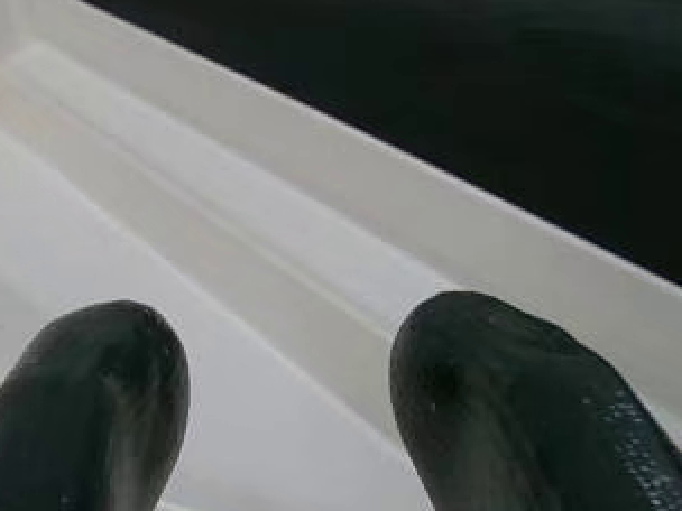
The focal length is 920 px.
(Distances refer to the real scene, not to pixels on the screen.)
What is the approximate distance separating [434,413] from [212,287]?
15.9 centimetres

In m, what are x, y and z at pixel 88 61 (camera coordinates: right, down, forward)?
(-0.095, -0.074, 0.340)

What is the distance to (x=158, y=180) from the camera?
0.917 ft

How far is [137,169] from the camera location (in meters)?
0.28

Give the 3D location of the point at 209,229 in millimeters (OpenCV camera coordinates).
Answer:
(-37, -7, 254)

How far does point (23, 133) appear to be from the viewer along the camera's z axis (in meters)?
0.32

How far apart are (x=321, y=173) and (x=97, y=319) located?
0.18m

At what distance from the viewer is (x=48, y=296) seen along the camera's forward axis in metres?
0.23

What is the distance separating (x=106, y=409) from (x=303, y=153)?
0.675 ft

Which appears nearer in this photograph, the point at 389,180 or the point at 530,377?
the point at 530,377

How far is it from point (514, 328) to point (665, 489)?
2.6 centimetres

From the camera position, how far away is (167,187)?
275 mm

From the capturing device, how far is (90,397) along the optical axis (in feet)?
0.24

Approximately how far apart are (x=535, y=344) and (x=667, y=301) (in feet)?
0.42

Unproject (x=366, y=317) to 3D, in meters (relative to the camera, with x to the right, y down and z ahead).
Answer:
(0.006, 0.015, 0.219)

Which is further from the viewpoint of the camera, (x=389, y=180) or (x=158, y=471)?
(x=389, y=180)

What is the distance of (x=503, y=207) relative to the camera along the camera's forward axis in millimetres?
234

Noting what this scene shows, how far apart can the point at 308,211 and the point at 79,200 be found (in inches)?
3.08

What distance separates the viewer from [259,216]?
10.38 inches

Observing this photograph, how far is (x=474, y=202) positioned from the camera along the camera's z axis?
9.46 inches
